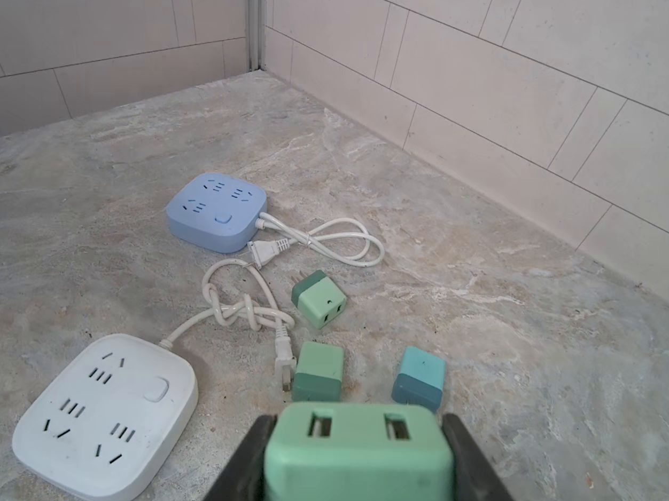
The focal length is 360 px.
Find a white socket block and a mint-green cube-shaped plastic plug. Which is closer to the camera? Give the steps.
White socket block: pixel (101, 426), depth ~ 25.7 cm
Mint-green cube-shaped plastic plug: pixel (358, 462), depth ~ 7.4 cm
Comparison: 7.4 < 25.7
Answer: mint-green cube-shaped plastic plug
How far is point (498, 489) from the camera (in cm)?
6.6
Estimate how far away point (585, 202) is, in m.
0.54
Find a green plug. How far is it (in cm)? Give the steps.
Position in the image: (319, 299)
Endpoints: (302, 279), (334, 317)
Size in the image = sqrt((334 - 302)**2 + (317 - 279)**2) = 50 px
True size ~ 5.0 cm
Depth = focal length * true size / size in the image = 360 * 5.0 / 50 = 36.0 cm
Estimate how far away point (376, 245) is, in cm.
47.5
